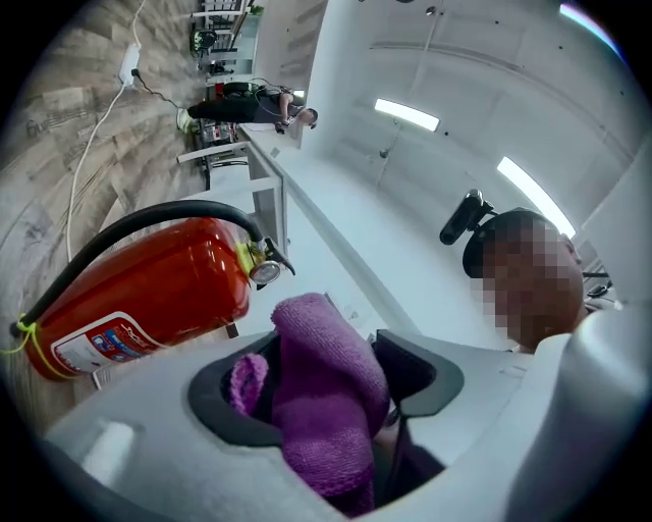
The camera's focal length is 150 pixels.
camera range to point [367, 120] ... 2.43 m
point [270, 251] depth estimate ... 0.17 m
range to point [324, 120] ... 2.66 m
sensor-to-point [405, 193] distance ... 2.41 m
